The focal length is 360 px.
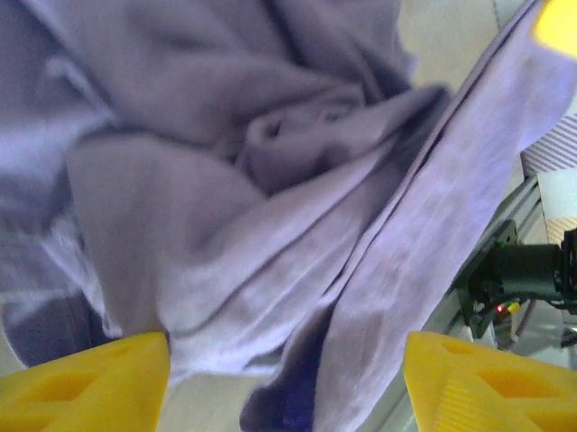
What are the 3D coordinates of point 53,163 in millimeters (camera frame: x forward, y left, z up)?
(105, 69, 16)

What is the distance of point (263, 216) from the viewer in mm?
95

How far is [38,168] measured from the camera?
0.102 m

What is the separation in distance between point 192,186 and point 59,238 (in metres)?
0.046

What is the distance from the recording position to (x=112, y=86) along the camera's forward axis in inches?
3.99

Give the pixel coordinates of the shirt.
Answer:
(270,189)

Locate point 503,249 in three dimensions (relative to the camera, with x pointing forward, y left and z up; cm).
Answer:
(40.4, -25.3, -3.7)

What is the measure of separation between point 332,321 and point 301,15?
12.1 centimetres

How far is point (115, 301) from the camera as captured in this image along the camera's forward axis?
9.5 centimetres

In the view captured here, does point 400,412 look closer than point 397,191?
No

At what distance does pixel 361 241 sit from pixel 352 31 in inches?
4.41

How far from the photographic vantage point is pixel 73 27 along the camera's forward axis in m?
0.094

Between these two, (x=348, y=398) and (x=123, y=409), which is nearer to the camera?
(x=123, y=409)

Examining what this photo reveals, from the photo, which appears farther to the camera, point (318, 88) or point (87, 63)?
point (318, 88)

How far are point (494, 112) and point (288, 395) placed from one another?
0.123 meters

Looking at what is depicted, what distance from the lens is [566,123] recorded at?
577 millimetres

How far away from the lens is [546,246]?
1.238 feet

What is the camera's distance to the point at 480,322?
1.225ft
